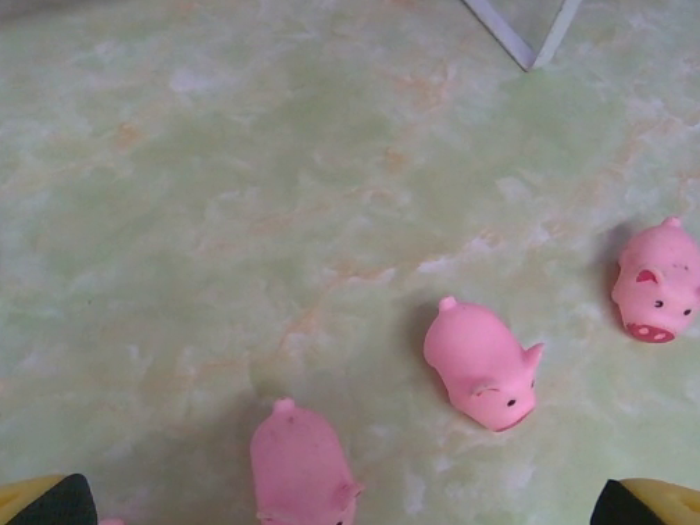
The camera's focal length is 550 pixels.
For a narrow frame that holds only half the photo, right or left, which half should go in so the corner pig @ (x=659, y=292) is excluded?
left
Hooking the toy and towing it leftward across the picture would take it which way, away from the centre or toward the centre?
toward the centre
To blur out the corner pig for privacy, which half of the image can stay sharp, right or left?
left
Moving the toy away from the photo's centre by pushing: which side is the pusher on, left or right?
left
